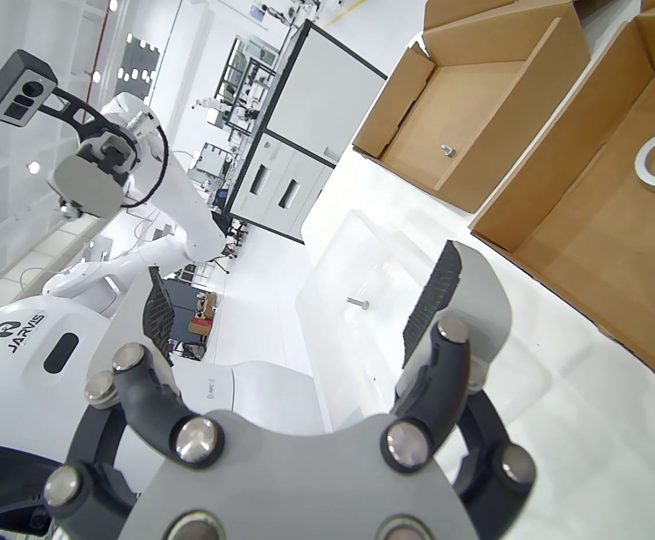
I'm wondering how far the surface at (410, 53) is from the surface at (34, 164).
[A] 176.2 cm
[B] 329.1 cm
[C] 614.9 cm
[D] 94.3 cm
C
Which would the camera see as farther away: the surface at (589, 257) or the surface at (165, 436)?
[A] the surface at (165, 436)
[B] the surface at (589, 257)
B
How far does the camera sit from the surface at (245, 165)?
[A] 37.0 cm
[B] 22.0 cm
[C] 62.0 cm
[D] 104.1 cm
D
Does the camera see the surface at (388, 357) from a shorter distance than the surface at (187, 146)?
[A] No
[B] Yes
B
Less than 24 cm from the camera: is that where the surface at (410, 53) is?
[A] Yes
[B] No
B
What's the z-distance of the surface at (34, 164) from the camera?
[A] 47.6 cm
[B] 96.0 cm
[C] 193.4 cm
[D] 389.9 cm
D
What is the true 3D distance from the surface at (388, 357) to the surface at (589, 257)?
[A] 2.9 cm
[B] 25.6 cm
[C] 6.1 cm
[D] 12.4 cm
B
Give an estimate of the distance between the surface at (187, 146) and the surface at (245, 165).
[A] 1757.6 cm
[B] 534.7 cm
[C] 295.0 cm
[D] 969.5 cm
B
